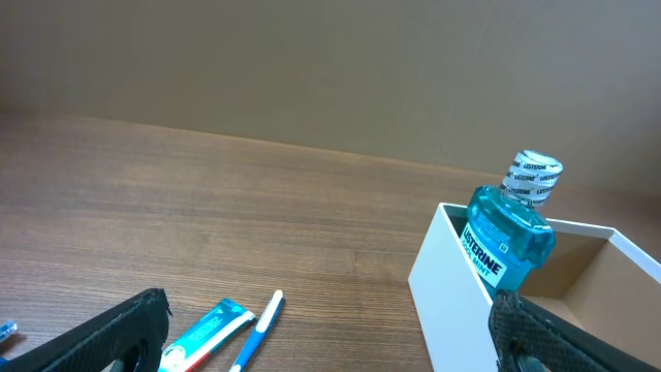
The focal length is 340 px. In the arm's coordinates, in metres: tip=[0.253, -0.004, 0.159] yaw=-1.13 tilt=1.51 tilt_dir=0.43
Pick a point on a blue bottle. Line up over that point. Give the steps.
Blue bottle: pixel (508, 237)
Where the gripper would land: below the picture
Error right in the picture ~ 0.145 m
Error up in the picture ~ 0.134 m
Picture right, in the arm's axes = (cos(yaw), sin(yaw)) = (cos(-1.13), sin(-1.13)) = (0.427, -0.904)
Picture up, in the arm's axes = (-sin(yaw), cos(yaw)) = (0.904, 0.427)
Move = error right * picture right + error up * picture up = 0.145 * (0.427, -0.904) + 0.134 * (0.904, 0.427) = (0.183, -0.074) m
Goal = tip + move = (0.253, -0.004) + (0.183, -0.074) = (0.436, -0.078) m
Distance to move = sqrt(0.183**2 + (-0.074)**2) = 0.197 m
Lined up before the move (within 0.02 m)? 0.197 >= 0.02, so no
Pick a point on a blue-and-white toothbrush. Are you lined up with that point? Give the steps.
Blue-and-white toothbrush: pixel (266, 319)
Where the gripper would land: below the picture
Error right in the picture ~ -0.023 m
Error up in the picture ~ 0.119 m
Picture right, in the arm's axes = (cos(yaw), sin(yaw)) = (cos(-1.13), sin(-1.13)) = (0.427, -0.904)
Picture up, in the arm's axes = (-sin(yaw), cos(yaw)) = (0.904, 0.427)
Move = error right * picture right + error up * picture up = -0.023 * (0.427, -0.904) + 0.119 * (0.904, 0.427) = (0.098, 0.072) m
Goal = tip + move = (0.253, -0.004) + (0.098, 0.072) = (0.351, 0.068) m
Distance to move = sqrt(0.098**2 + 0.072**2) = 0.122 m
Lined up (within 0.02 m)? 0.122 >= 0.02, so no
